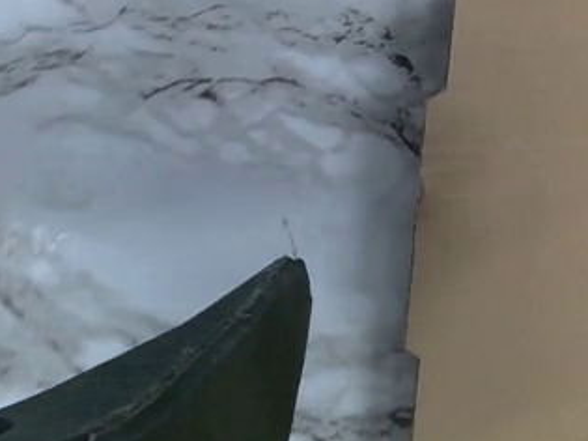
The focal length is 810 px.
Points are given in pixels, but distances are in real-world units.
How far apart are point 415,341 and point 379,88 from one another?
5.9 cm

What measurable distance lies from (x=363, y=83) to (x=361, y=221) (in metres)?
0.031

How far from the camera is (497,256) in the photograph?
0.614 ft

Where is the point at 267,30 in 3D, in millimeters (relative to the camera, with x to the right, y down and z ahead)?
(-5, -38, 167)

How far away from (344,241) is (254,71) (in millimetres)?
43

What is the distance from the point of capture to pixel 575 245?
0.627 feet

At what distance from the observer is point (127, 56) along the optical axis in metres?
0.166

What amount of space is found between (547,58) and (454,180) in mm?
35

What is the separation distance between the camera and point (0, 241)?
0.176 m

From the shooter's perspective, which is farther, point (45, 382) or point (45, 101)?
point (45, 382)

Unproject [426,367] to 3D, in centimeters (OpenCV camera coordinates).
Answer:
(3.1, 3.5, 19.1)

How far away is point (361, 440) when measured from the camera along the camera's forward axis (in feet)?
0.670

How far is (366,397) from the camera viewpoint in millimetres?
200

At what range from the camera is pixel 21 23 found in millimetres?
162

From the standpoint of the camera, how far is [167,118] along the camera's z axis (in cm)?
17.1

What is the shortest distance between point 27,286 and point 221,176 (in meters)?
0.044

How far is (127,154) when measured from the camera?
17.3cm

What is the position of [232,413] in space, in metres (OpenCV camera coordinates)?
(-0.007, 0.024, 0.106)

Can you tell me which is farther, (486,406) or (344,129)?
(486,406)

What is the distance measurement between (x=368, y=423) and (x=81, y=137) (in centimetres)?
9.4
